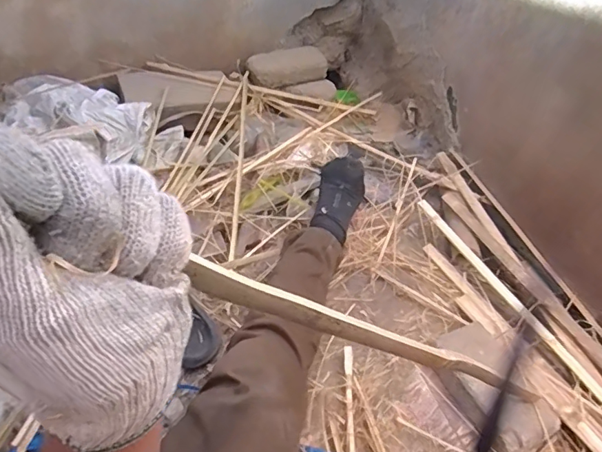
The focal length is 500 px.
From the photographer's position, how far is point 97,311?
0.186 meters

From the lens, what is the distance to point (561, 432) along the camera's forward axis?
2.620 feet

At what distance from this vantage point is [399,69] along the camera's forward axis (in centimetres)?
128.6

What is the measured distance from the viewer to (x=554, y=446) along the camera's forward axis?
788 mm

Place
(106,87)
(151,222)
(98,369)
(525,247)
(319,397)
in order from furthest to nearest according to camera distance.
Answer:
(106,87) → (525,247) → (319,397) → (151,222) → (98,369)

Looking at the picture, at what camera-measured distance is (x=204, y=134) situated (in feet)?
3.731

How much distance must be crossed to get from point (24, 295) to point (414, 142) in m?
1.182

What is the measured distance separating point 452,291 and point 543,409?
0.892ft

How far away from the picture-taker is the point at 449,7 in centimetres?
105.1

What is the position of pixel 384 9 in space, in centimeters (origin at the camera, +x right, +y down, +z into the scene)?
(21.4, -55.2, 127.4)

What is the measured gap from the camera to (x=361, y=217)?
41.95 inches

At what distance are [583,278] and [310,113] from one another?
0.735 m

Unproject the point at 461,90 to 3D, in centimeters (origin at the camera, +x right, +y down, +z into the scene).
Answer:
(35.6, -30.0, 110.4)

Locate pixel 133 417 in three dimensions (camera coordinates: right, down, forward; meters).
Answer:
(-0.072, 0.082, 0.215)

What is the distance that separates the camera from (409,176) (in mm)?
1067

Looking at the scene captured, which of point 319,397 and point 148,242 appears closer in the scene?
point 148,242

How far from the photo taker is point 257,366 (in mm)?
626

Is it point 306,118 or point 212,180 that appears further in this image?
point 306,118

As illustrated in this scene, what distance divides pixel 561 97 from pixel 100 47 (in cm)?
101.0

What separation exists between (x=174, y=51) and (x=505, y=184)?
847 mm

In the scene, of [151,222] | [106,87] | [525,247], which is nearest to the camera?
[151,222]

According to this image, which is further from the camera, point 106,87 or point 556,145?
point 106,87

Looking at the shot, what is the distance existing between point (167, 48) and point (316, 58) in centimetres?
37.7
